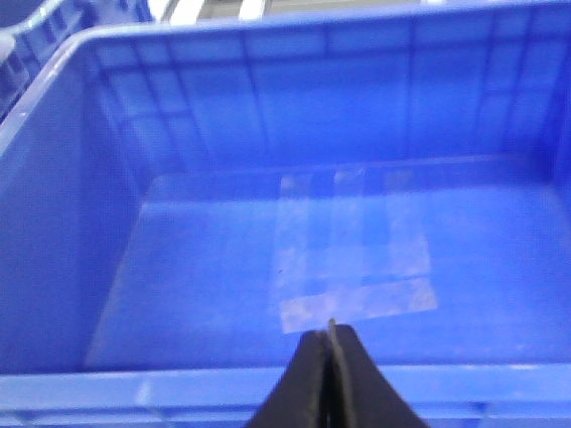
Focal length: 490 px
Which way is the blue bin near (415, 173) from the gripper, left or right?
1. right
2. left
1
Looking down the gripper's axis, how far ahead of the tips is the blue bin near (415, 173)?
1. 155.9 cm
2. 74.0 cm
3. 35.1 cm
4. 16.7 cm
3
